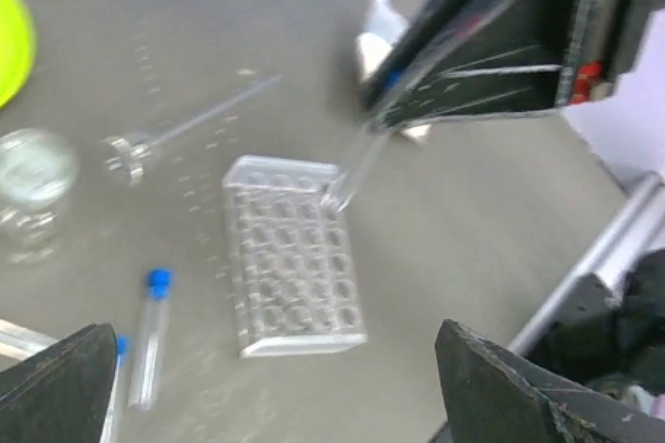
(1) A crop window starts centred on the image; to bring it closer to the blue cap at (161, 277), should it slide left or right?
Solution: Left
(2) With x growing to the right, is centre_x minus the blue cap at (161, 277)'s x greater than zero?
Solution: Yes
